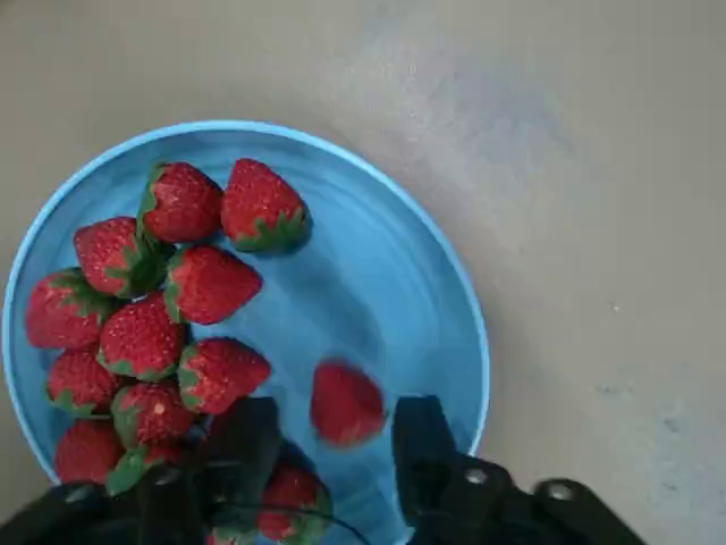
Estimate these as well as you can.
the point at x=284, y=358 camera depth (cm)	19.3
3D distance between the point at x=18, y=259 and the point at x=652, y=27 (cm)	25.8
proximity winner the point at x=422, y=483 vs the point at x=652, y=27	point at x=422, y=483
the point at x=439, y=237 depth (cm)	15.6
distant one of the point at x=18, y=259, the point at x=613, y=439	point at x=613, y=439
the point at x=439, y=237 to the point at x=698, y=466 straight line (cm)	16.5
